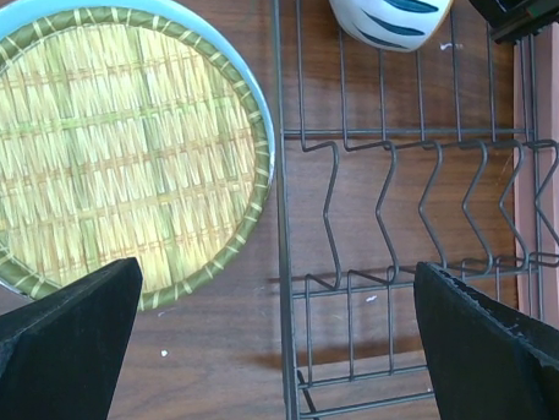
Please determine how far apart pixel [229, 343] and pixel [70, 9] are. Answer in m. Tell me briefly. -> 0.231 m
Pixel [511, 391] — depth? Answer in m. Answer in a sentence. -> I'd estimate 0.081 m.
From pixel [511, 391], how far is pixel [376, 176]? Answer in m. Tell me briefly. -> About 0.281 m apart.
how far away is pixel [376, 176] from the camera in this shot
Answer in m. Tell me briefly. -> Roughly 0.354 m.
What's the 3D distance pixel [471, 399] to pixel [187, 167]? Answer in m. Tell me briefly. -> Somewhere around 0.234 m.
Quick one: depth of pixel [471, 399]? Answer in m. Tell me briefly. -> 0.100 m from the camera.
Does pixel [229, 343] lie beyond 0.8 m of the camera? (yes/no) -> no
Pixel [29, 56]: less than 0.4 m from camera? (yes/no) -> yes
